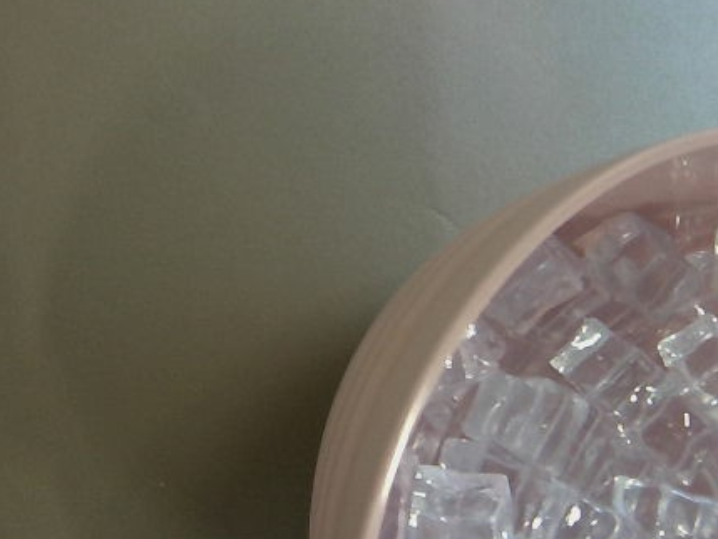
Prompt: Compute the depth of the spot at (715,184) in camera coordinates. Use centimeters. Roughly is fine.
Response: 21 cm.

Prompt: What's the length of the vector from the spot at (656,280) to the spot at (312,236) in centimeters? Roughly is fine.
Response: Straight line: 10 cm.

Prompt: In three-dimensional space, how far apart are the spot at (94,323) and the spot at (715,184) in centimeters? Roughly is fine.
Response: About 17 cm, straight-line.

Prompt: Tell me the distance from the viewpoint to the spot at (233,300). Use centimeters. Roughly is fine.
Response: The depth is 23 cm.

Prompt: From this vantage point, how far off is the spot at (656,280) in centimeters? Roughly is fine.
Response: Its depth is about 22 cm.

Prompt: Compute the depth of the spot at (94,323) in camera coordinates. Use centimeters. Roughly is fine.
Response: Looks like 22 cm.

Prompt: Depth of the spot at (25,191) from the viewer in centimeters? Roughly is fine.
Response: About 21 cm from the camera.

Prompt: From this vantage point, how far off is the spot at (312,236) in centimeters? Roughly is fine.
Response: That's 24 cm.

